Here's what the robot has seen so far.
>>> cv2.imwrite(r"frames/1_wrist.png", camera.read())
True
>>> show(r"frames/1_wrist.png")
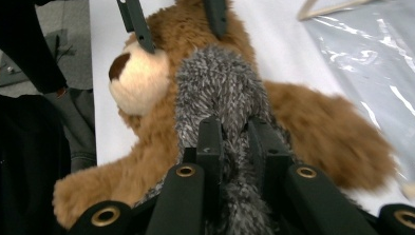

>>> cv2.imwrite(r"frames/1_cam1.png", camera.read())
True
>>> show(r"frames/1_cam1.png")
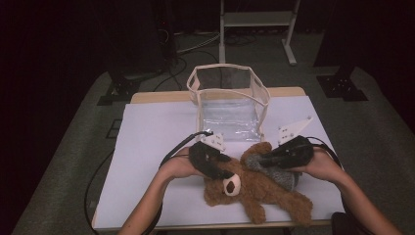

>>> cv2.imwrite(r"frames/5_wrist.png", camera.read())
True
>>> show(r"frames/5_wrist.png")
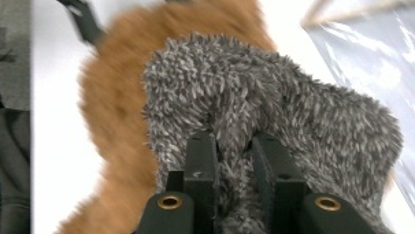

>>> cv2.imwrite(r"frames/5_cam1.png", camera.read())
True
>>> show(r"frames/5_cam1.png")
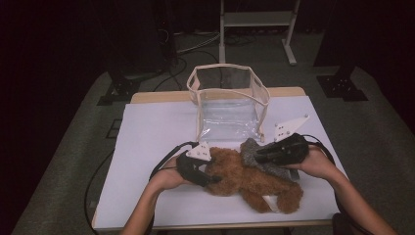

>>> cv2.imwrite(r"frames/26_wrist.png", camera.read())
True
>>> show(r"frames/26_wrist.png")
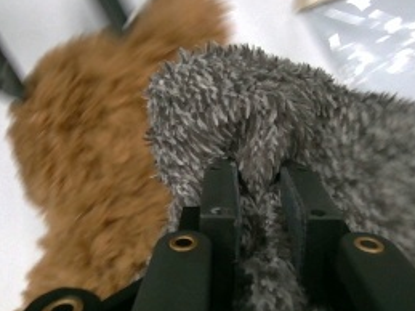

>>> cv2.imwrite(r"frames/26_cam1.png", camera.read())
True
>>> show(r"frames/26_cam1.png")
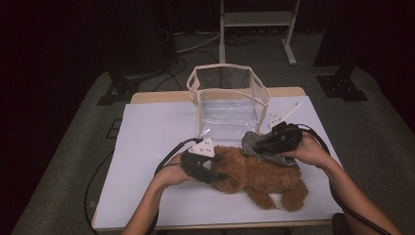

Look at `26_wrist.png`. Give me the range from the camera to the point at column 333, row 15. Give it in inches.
11.3
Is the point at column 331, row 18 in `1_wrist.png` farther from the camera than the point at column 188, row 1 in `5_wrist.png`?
Yep.
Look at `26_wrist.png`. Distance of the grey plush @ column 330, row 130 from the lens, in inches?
5.1
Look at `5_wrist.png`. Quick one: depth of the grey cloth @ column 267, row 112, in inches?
4.9
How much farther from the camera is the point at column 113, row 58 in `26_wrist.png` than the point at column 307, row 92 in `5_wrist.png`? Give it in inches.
1.8
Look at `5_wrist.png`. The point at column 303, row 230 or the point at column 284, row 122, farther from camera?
point at column 284, row 122
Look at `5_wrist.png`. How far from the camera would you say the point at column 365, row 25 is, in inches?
12.8
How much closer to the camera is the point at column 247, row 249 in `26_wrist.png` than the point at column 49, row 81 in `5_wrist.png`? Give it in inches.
8.0
